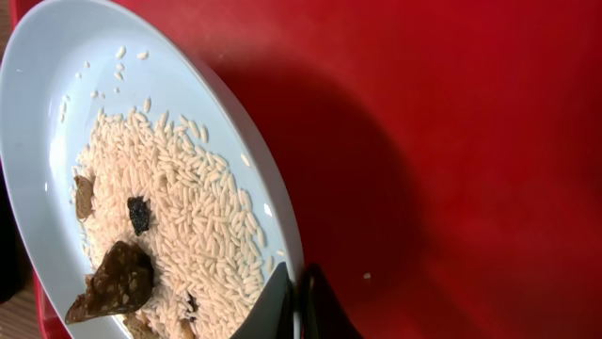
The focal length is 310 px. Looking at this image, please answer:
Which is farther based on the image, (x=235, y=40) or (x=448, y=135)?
(x=235, y=40)

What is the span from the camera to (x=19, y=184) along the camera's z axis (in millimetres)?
153

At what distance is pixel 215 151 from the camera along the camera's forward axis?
11.6 centimetres

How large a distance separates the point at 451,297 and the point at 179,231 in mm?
117

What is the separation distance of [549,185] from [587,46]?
0.156 ft

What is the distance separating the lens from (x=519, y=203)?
11.3 cm

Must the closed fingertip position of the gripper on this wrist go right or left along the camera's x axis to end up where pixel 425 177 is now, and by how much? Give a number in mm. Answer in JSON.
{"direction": "right", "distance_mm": 51}

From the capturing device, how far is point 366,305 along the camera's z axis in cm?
13.7

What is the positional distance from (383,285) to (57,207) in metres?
0.175

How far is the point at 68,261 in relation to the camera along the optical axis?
0.552 feet

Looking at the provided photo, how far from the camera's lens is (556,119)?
0.106 metres

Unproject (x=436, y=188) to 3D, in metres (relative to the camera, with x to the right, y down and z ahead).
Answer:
(0.054, 0.007, 0.121)

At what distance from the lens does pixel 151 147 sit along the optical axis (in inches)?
5.10

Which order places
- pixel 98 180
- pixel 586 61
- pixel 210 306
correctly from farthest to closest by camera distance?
pixel 98 180
pixel 210 306
pixel 586 61

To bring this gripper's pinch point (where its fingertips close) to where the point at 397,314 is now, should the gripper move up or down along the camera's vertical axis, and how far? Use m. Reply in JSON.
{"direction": "down", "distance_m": 0.029}

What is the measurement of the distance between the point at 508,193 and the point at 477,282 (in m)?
0.038

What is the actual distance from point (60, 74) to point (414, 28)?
15.5 centimetres

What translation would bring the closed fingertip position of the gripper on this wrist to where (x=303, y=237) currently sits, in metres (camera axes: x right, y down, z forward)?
(0.002, -0.003, 0.045)

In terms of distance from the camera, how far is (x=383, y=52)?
0.395 ft

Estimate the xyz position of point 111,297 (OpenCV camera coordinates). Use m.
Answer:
(-0.087, 0.058, 0.139)

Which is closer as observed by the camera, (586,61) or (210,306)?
(586,61)

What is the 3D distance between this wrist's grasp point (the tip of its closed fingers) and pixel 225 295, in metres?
0.045

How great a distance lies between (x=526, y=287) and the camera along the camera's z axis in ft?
0.382

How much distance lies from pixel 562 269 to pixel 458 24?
3.88 inches

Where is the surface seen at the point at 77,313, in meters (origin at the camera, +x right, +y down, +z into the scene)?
(-0.107, 0.068, 0.144)

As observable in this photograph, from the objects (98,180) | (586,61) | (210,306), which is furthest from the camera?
(98,180)

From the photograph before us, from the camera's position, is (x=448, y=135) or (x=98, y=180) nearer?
(x=448, y=135)
